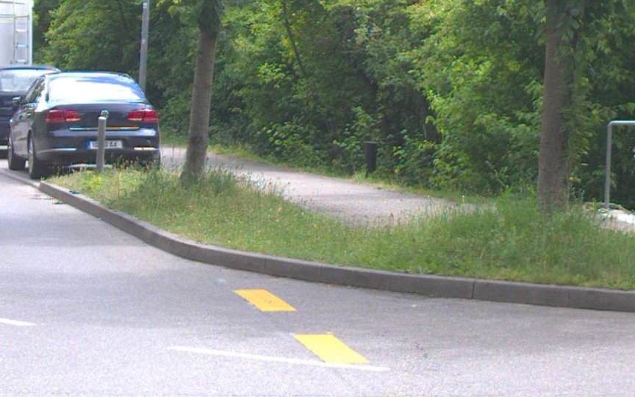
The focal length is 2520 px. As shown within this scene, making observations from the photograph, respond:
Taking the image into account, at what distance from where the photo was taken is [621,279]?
17.7 meters

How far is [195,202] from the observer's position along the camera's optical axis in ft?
84.8

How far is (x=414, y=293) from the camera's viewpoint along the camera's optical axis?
60.3ft

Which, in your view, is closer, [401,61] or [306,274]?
[306,274]

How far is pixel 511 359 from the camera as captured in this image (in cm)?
1445

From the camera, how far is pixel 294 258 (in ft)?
64.9

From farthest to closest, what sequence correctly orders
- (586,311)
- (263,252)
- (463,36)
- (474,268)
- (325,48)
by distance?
(325,48) > (463,36) > (263,252) > (474,268) > (586,311)

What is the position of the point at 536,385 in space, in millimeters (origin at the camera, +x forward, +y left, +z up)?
(13299, -1142, -972)

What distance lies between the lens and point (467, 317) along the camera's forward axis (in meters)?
16.9

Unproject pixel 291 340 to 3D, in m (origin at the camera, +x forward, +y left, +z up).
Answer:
(15.54, 0.16, -0.86)

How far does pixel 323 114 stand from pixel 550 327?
27120 mm

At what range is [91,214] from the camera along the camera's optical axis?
27.2 meters

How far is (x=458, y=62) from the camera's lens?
33165mm

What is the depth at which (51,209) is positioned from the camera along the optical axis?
2831 cm

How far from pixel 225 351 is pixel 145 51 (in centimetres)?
4237

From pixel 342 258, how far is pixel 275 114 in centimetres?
2568

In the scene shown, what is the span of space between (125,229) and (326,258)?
18.2 feet

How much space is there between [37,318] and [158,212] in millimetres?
8860

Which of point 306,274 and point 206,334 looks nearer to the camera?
point 206,334

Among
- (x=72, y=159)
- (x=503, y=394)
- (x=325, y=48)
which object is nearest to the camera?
(x=503, y=394)

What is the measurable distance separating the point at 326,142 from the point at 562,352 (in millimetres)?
27033

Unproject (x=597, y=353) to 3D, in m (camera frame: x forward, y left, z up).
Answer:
(14.86, -1.63, -0.90)
